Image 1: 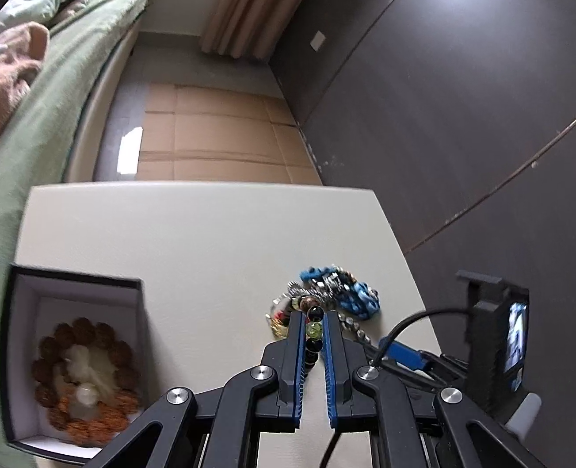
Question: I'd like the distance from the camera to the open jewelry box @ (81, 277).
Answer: 13.1 cm

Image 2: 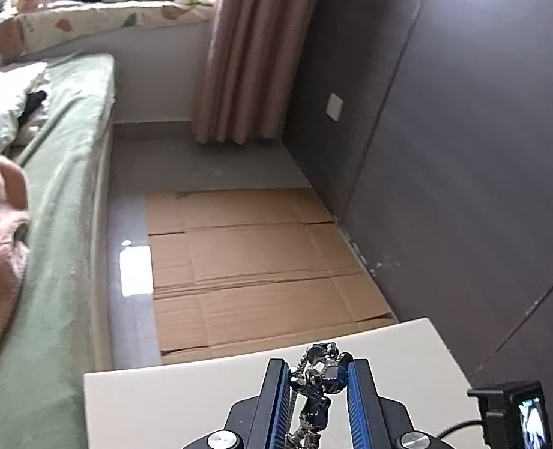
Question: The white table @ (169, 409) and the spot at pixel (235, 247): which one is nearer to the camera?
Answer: the white table @ (169, 409)

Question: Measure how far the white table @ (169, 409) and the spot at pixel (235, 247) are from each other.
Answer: 87.8 cm

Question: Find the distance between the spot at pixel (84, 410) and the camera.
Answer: 31.3 cm

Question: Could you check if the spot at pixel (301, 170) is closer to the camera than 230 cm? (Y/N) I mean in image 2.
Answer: Y

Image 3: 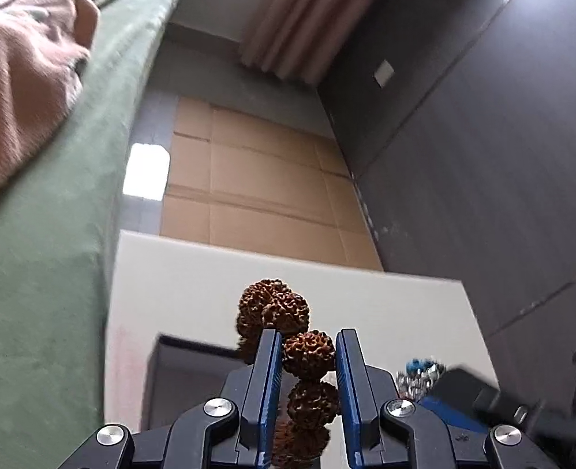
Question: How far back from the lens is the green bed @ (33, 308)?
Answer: 20.6 cm

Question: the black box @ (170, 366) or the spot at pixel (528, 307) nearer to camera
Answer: the black box @ (170, 366)

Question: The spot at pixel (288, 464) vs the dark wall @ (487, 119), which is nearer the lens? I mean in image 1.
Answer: the spot at pixel (288, 464)

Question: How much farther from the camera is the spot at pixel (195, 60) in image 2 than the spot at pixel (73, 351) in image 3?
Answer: 129.0 cm

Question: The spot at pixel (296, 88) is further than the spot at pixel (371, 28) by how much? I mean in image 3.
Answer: 26.9 cm

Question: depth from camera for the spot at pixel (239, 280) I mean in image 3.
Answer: 31.1 cm

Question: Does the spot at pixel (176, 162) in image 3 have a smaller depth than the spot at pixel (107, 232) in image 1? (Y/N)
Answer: N

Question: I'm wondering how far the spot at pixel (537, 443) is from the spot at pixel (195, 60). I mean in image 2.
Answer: 168.1 cm

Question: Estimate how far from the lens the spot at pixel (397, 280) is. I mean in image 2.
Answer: 105.1 cm

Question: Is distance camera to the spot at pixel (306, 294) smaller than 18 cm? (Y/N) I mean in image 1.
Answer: N

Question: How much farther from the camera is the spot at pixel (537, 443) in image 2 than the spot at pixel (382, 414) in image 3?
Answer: 10.5 cm

